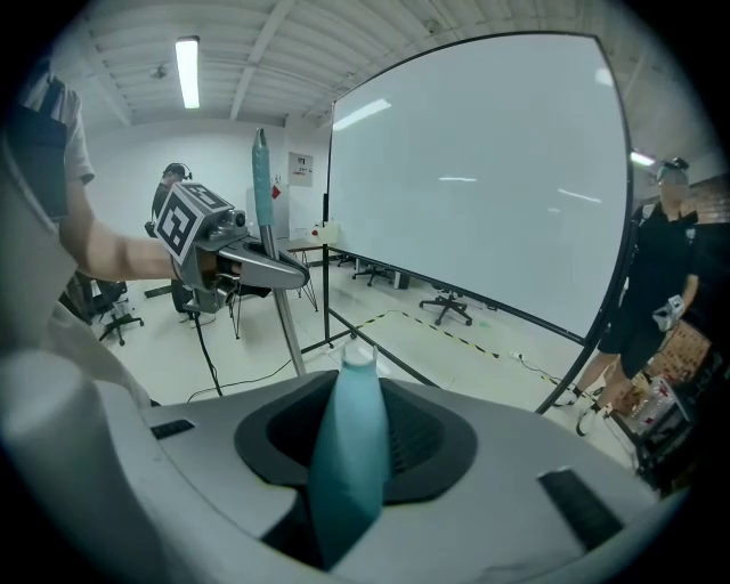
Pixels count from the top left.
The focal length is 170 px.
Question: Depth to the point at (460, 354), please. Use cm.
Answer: 132.2 cm.

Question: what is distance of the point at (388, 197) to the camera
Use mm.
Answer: 598 mm.

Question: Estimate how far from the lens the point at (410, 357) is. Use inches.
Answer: 51.2 in.

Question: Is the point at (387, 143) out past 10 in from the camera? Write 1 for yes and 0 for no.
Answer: 1

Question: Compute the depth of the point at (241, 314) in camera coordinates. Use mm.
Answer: 1693 mm.

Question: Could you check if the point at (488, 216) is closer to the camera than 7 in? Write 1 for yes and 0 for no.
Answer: 0

